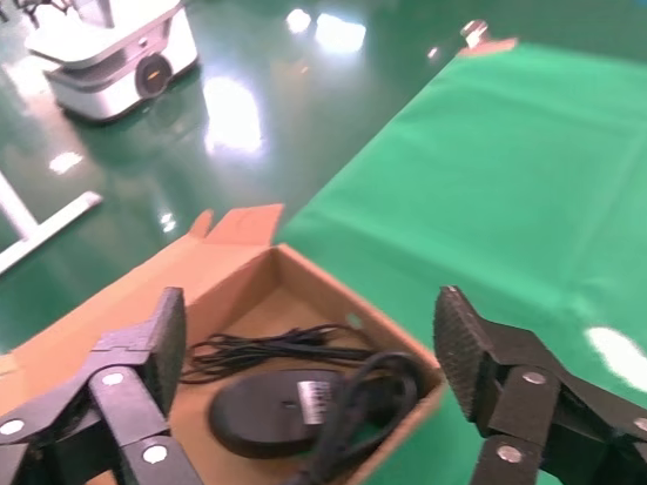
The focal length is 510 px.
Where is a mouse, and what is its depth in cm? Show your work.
Pixel: (270, 412)
Opposite edges: (275, 370), (275, 457)
Apparent span = 457 − 370 = 87 px
Real span ≈ 6.2 cm
Distance = focal length × real span ÷ apparent span = 510 × 6.2 ÷ 87 = 36.3 cm
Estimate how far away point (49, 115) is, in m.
2.277
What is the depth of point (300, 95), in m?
2.155
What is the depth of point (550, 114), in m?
0.560
